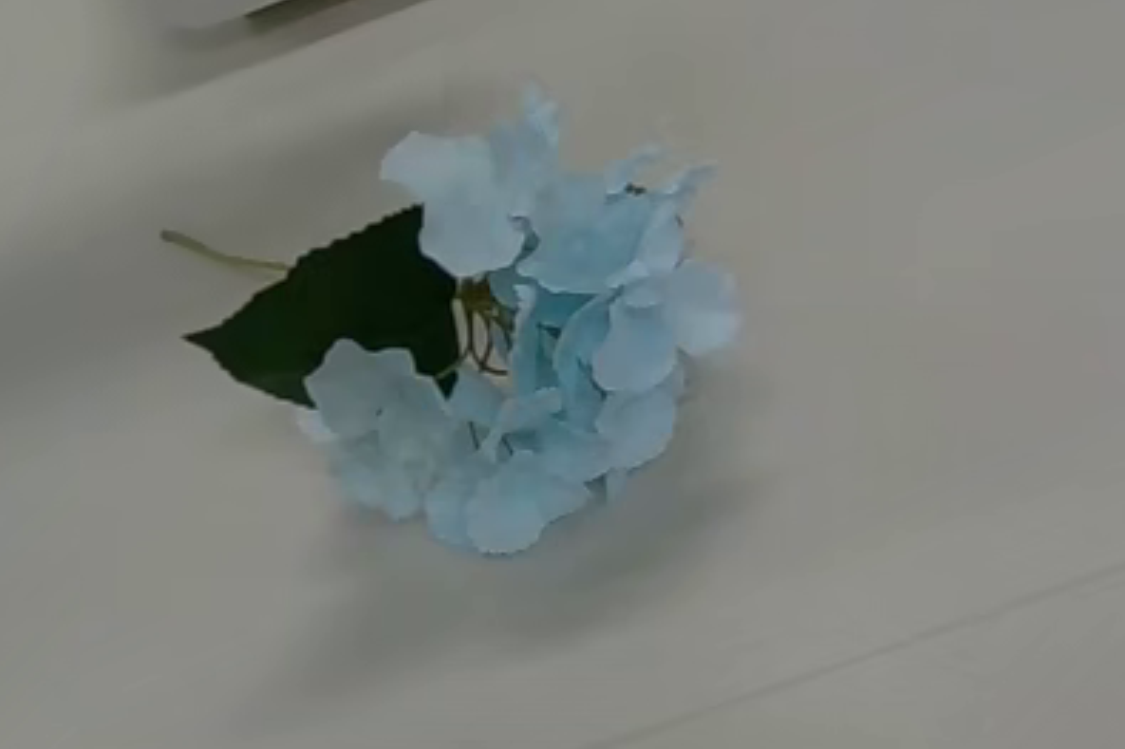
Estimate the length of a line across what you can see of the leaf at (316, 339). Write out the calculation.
Real size ≈ 7.5 cm
Opposite edges: (234, 377), (452, 278)
Apparent size = sqrt((452 - 234)^2 + (377 - 278)^2) = 239 px
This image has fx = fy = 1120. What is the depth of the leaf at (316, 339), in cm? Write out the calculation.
Depth = focal length * real size / apparent size = 1120 * 7.5 / 239 = 35.1 cm
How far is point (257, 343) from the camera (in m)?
0.345
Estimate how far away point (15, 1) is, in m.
0.740
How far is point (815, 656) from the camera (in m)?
0.363
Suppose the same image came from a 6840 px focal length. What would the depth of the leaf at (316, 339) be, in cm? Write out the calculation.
Depth = focal length * real size / apparent size = 6840 * 7.5 / 239 = 214.6 cm
